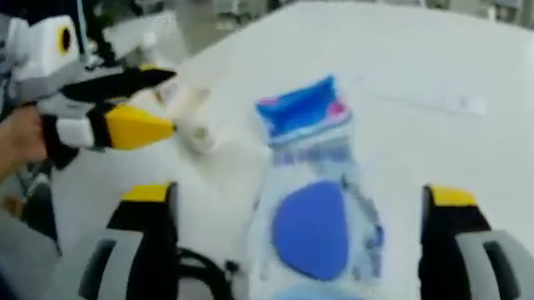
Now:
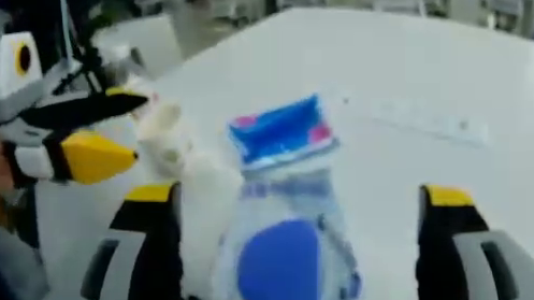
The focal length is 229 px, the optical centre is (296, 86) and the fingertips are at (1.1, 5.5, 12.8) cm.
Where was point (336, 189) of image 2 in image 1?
[355, 155]
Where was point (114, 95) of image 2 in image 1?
[147, 70]
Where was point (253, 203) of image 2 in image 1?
[282, 170]
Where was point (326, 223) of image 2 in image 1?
[348, 182]
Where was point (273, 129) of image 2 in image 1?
[296, 106]
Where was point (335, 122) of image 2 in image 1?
[349, 99]
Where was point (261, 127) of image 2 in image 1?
[285, 105]
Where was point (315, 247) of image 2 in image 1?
[340, 206]
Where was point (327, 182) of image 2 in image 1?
[347, 147]
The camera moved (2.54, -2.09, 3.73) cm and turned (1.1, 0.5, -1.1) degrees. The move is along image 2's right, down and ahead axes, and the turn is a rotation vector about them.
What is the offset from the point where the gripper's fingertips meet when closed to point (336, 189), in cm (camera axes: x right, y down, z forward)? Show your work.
In image 1: (355, 155)
Lens distortion: too large to triangulate
Depth ≈ 23.4 cm
Right of the camera ≈ 4.5 cm
Down from the camera ≈ 11.5 cm
From the fingertips = (right, down, depth) - fingertips = (4.5, 11.5, 23.4) - (1.1, 5.5, 12.8) = (3.4, 6.0, 10.6) cm
Between the fingers? no
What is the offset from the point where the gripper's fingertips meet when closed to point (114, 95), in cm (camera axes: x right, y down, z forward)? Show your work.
In image 1: (147, 70)
Lens distortion: too large to triangulate
Depth ≈ 17.1 cm
Right of the camera ≈ -17.7 cm
Down from the camera ≈ 0.9 cm
From the fingertips = (right, down, depth) - fingertips = (-17.7, 0.9, 17.1) - (1.1, 5.5, 12.8) = (-18.8, -4.6, 4.3) cm
Between the fingers? no
